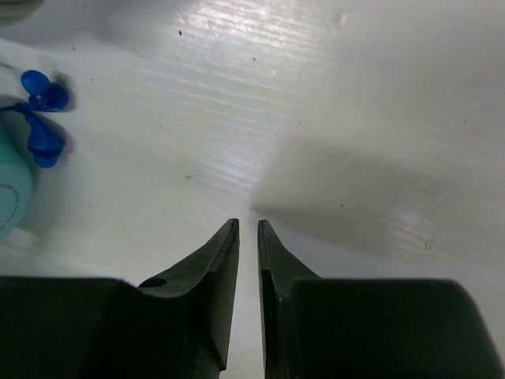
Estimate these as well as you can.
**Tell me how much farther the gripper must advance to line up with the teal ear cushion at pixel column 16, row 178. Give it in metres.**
approximately 0.031 m

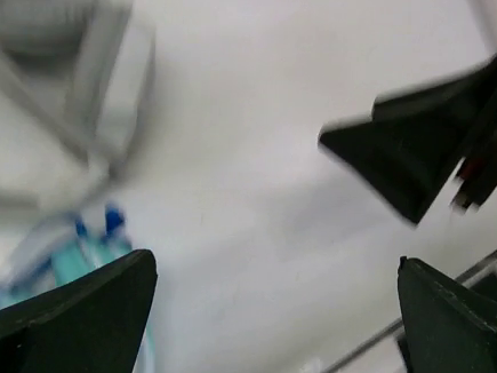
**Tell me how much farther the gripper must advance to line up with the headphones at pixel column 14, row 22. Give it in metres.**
approximately 0.203 m

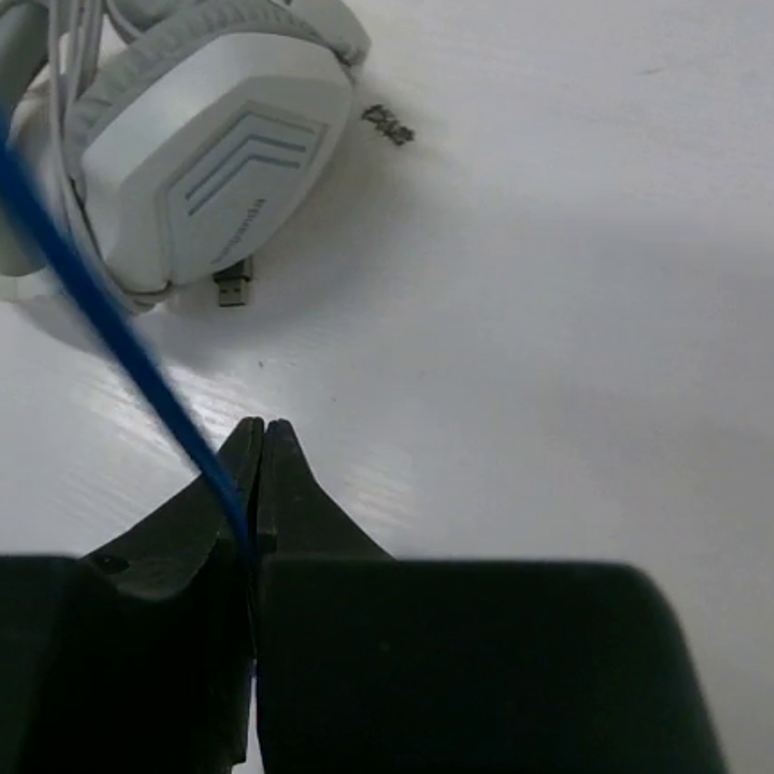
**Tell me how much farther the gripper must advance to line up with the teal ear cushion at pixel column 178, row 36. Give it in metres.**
approximately 0.142 m

